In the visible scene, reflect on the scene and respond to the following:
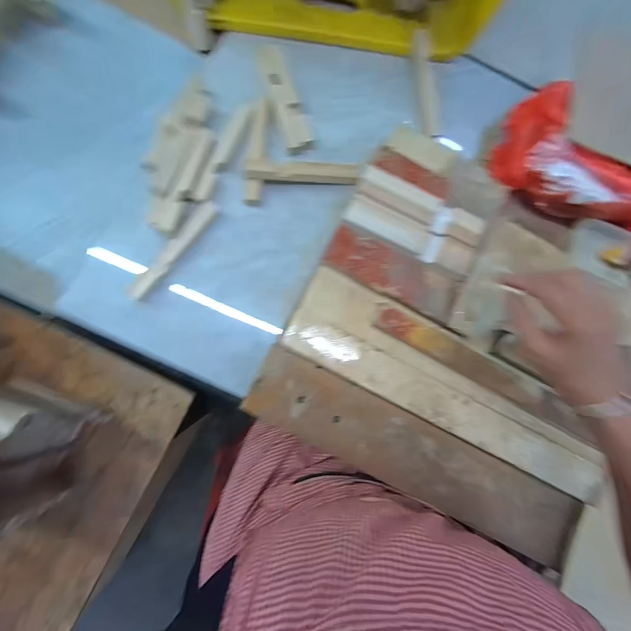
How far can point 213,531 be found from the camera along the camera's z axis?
38.2 centimetres

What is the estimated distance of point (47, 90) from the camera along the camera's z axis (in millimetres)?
403

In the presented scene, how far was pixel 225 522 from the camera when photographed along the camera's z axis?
376mm

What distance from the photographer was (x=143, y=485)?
0.579 meters

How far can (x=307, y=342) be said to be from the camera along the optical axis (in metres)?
0.357

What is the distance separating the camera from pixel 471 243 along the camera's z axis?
1.151ft

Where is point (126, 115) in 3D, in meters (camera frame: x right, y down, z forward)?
(-0.268, -0.284, 0.442)

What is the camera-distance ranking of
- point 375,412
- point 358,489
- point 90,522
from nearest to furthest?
point 358,489 < point 375,412 < point 90,522

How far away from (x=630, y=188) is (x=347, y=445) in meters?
0.439

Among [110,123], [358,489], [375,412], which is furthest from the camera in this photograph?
[110,123]

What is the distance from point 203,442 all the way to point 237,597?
943mm

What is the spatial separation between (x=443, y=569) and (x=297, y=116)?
503 mm

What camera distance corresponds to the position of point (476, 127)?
0.508 meters

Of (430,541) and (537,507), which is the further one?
(537,507)

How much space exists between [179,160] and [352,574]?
1.464 ft

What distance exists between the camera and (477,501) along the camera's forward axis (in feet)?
1.224

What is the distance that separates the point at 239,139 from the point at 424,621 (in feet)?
1.632

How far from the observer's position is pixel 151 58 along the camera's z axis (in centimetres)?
43.1

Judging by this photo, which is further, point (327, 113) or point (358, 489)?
point (327, 113)

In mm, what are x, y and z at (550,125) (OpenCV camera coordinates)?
(268, -217, 353)

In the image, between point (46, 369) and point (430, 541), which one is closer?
point (430, 541)

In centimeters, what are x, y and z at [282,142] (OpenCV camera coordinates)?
(-4.5, -23.6, 42.2)

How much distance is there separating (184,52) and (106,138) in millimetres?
164
